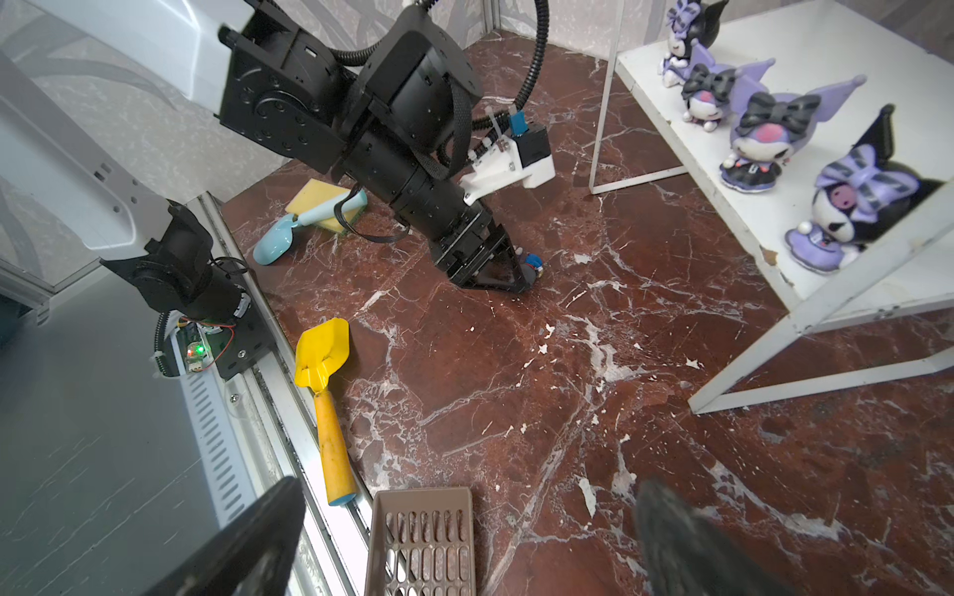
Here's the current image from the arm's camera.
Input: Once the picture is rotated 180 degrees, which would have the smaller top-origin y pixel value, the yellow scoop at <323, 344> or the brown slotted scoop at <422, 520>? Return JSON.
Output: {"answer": "the brown slotted scoop"}
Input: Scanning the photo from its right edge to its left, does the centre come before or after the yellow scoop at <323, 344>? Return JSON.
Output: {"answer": "before"}
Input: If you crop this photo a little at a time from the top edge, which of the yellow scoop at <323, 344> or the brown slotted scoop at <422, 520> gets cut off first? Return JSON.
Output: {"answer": "the yellow scoop"}
